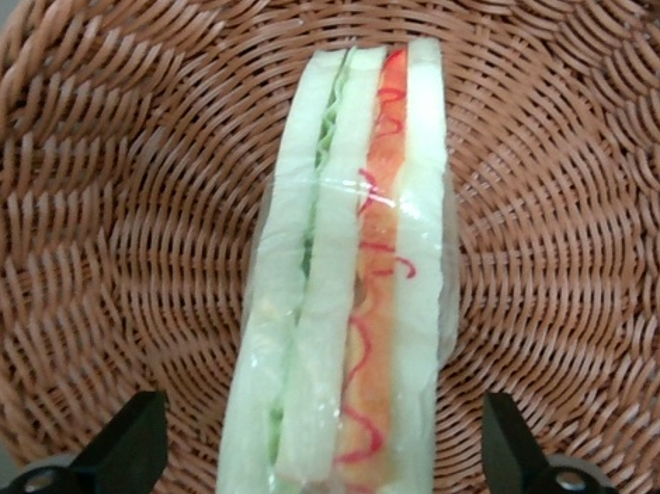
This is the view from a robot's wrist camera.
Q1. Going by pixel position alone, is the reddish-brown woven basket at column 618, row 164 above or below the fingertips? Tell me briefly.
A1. In the photo, the reddish-brown woven basket at column 618, row 164 is above the fingertips.

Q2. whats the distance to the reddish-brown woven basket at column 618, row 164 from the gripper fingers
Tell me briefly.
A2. roughly 145 millimetres

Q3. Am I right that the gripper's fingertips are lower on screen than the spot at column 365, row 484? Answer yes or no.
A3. No

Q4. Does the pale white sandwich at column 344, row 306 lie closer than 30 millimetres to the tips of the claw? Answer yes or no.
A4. No

